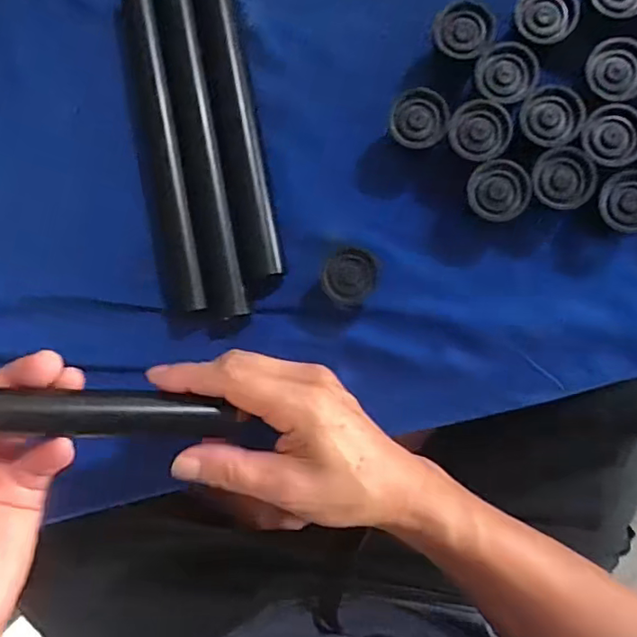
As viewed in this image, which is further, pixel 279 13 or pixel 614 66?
pixel 279 13

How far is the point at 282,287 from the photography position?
14.03 inches

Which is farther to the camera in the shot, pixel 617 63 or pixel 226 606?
pixel 226 606

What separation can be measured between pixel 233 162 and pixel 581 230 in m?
0.22

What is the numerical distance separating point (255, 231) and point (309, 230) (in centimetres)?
3.5

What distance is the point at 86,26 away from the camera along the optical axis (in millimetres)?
378

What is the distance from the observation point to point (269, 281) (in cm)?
35.7

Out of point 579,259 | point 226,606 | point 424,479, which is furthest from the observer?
point 226,606

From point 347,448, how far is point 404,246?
0.13 metres

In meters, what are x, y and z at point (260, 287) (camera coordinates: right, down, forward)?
(-0.038, -0.020, 0.357)

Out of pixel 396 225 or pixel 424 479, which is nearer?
pixel 424 479

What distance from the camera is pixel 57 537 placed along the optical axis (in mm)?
495

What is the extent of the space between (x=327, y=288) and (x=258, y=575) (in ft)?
0.88

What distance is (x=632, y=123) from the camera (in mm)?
306

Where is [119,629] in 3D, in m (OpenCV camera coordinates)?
(-0.168, 0.262, 0.466)

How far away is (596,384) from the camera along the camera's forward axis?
13.48 inches

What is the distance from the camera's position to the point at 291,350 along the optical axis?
1.161ft

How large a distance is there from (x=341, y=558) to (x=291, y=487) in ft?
0.54

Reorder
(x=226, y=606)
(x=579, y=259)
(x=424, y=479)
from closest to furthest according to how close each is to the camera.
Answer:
(x=424, y=479) → (x=579, y=259) → (x=226, y=606)

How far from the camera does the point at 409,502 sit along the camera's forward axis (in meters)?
0.30

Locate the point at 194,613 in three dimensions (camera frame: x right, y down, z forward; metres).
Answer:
(-0.104, 0.247, 0.463)

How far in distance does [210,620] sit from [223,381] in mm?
284

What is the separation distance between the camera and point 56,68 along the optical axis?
0.38m
